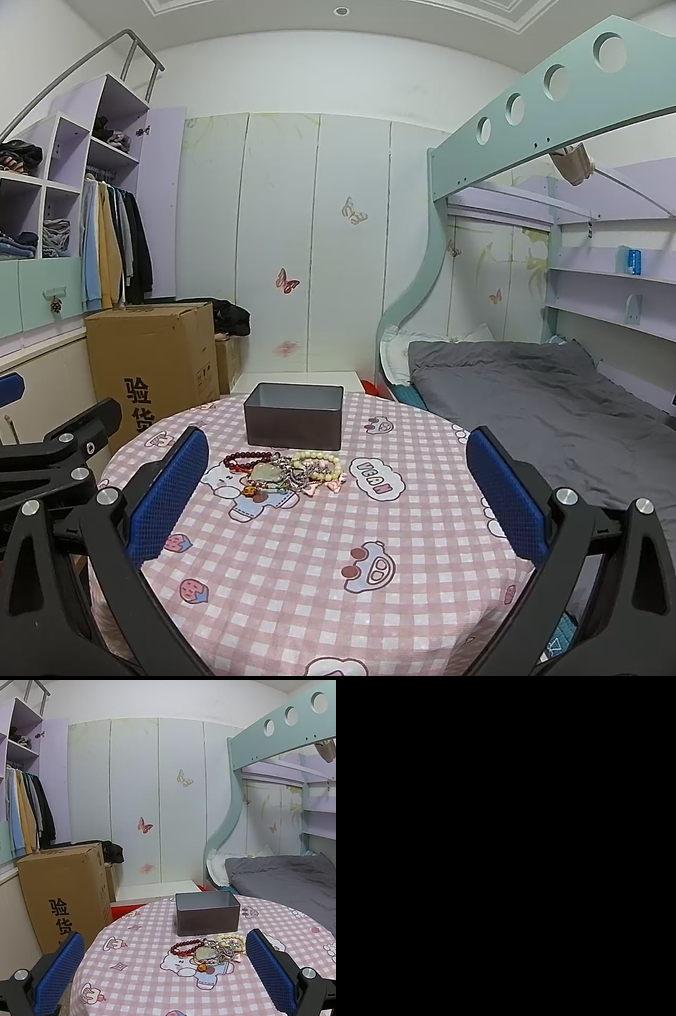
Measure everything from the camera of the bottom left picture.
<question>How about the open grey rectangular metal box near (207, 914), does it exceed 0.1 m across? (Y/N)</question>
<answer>Y.</answer>
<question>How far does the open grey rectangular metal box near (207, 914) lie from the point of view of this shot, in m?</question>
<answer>~0.421 m.</answer>
